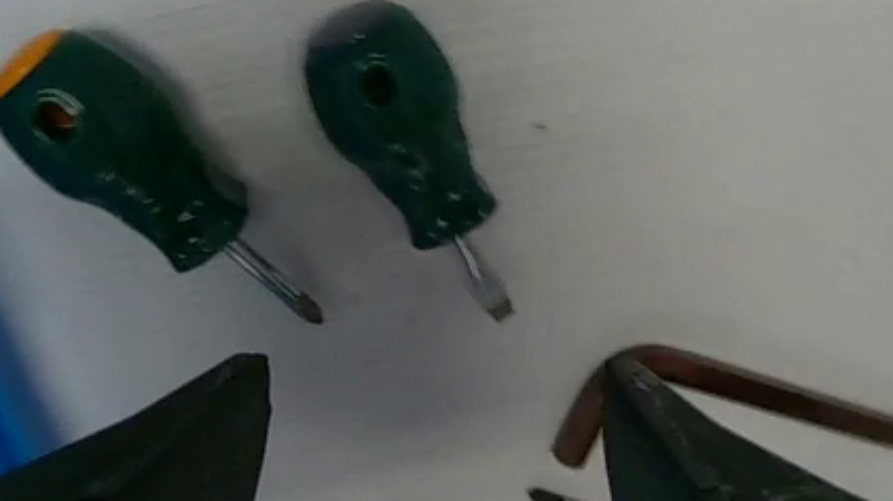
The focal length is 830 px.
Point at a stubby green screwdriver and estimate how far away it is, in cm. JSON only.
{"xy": [81, 115], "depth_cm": 17.5}
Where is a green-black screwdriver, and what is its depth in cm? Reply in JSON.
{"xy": [381, 83], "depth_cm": 18.9}
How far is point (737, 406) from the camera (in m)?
0.278
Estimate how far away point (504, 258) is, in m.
0.241
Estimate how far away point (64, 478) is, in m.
0.090
